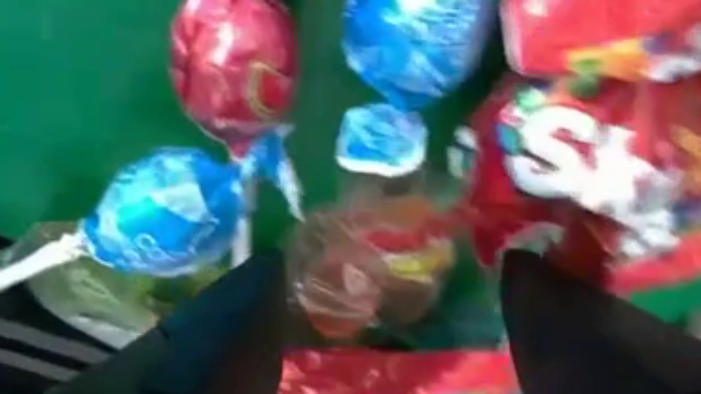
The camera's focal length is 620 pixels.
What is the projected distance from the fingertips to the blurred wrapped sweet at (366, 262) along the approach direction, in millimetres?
6 mm

